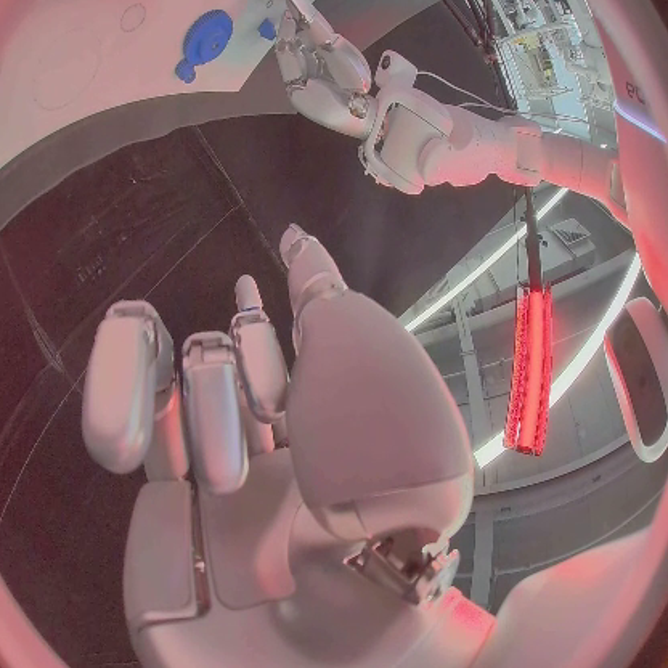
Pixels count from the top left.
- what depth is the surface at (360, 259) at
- 118.7 centimetres
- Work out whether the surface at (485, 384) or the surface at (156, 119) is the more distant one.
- the surface at (485, 384)
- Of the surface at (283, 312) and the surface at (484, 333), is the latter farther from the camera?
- yes
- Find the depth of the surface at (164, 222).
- 58.2 centimetres
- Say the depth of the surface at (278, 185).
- 86.9 centimetres
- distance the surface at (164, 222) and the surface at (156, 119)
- 55.1 centimetres
